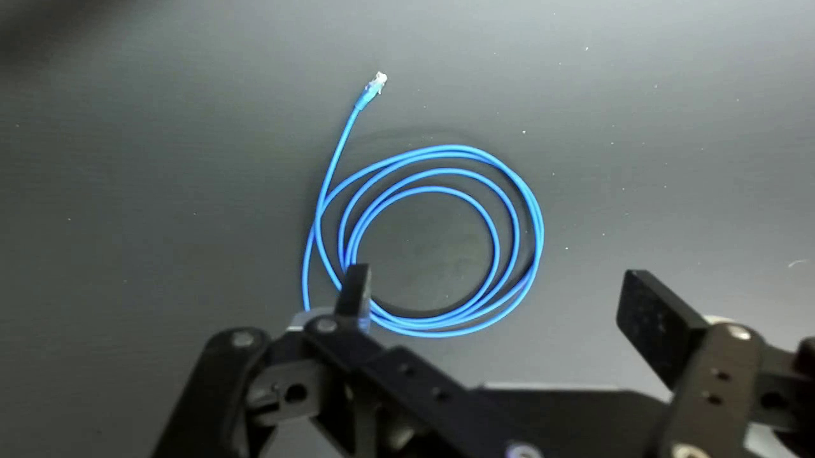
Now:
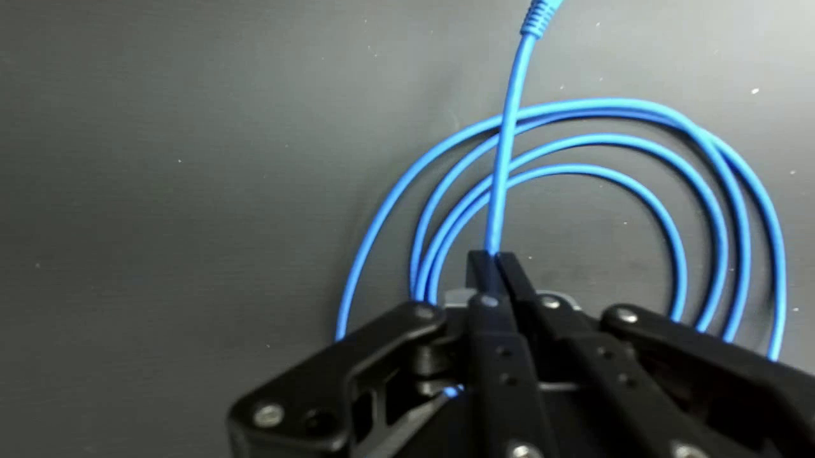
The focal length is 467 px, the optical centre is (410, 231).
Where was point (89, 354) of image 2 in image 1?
[164, 321]
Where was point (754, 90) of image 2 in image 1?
[523, 131]
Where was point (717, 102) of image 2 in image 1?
[504, 141]
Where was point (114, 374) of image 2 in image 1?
[181, 329]
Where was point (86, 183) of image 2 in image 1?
[143, 230]
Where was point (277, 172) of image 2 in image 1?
[253, 210]
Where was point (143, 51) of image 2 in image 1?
[162, 154]
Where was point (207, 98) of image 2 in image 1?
[205, 175]
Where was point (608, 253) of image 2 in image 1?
[452, 231]
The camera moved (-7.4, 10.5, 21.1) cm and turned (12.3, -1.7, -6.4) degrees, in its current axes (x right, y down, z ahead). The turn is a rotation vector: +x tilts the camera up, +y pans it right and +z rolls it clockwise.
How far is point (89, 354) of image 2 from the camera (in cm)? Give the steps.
In image 1: (164, 321)
Lens distortion: small
Corrected for the turn = (164, 321) rotated by (-12.3, 1.7, 6.4) degrees = (153, 399)
Parallax in x = 153 − 89 = 64 px
Pixels from centre = 153 − 410 = -257 px
Depth = (focal length × move right − pixels from centre × move ahead) / parallax = (467 × (-7.4) − (-257) × 21.1) / 64 = (-3455.8 − (-5422.7)) / 64 = 1966.9 / 64 = 30.7 cm
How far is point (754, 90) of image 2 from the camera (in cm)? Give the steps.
In image 1: (523, 131)
Lens distortion: small
Corrected for the turn = (523, 131) rotated by (-12.3, 1.7, 6.4) degrees = (540, 246)
Parallax in x = 540 − 754 = -214 px
Pixels from centre = 540 − 410 = 130 px
Depth = (focal length × move right − pixels from centre × move ahead) / parallax = (467 × (-7.4) − 130 × 21.1) / (-214) = (-3455.8 − 2743) / (-214) = -6198.8 / (-214) = 29.0 cm
